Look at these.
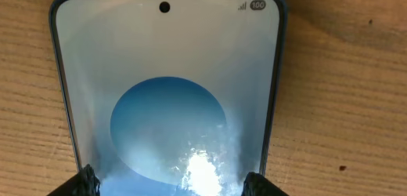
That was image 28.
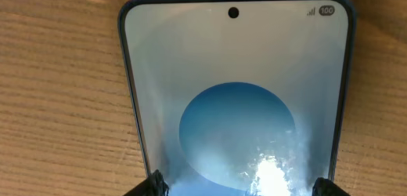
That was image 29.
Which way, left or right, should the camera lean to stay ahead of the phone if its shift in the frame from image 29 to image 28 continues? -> left
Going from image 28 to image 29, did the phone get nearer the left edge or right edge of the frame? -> right edge
